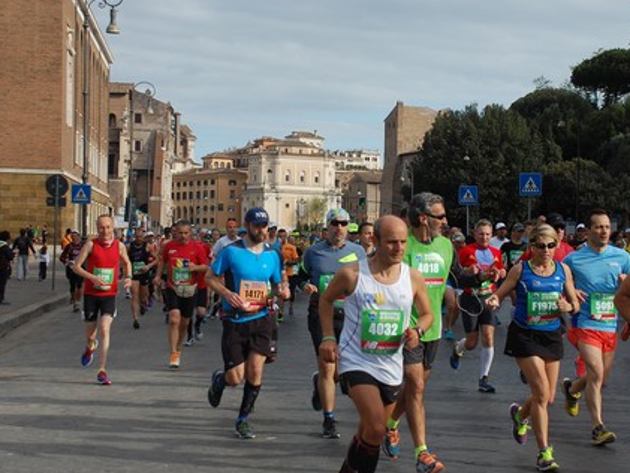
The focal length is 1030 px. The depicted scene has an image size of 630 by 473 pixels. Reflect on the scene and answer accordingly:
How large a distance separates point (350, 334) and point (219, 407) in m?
4.07

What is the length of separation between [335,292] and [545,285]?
2289mm

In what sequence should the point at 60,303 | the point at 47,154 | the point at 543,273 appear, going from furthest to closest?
the point at 47,154, the point at 60,303, the point at 543,273

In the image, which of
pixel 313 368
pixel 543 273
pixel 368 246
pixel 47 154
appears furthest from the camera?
pixel 47 154

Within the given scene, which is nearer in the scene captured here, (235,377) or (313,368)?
(235,377)

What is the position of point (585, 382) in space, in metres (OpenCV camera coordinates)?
(2.18, 1.17, 8.24)

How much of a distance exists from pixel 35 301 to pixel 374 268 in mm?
17966

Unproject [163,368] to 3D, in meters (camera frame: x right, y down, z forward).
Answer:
(-1.80, 1.58, 12.27)

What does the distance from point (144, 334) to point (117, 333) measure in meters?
0.57

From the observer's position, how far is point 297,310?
76.6 ft

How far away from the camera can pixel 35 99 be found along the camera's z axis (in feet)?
164

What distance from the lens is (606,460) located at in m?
7.22

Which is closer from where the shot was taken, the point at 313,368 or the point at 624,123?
the point at 313,368

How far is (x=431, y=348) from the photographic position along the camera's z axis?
7349 millimetres

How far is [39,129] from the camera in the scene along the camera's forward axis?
49.9 meters

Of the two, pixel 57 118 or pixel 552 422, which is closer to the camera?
pixel 552 422

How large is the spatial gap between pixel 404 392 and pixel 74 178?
5066 centimetres

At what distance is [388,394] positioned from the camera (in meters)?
5.68

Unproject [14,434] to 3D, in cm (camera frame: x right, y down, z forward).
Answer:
(-234, 154, 803)

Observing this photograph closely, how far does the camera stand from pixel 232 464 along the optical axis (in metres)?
7.08

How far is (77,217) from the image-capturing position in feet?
181

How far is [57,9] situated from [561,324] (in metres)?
46.4

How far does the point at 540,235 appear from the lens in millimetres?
7644
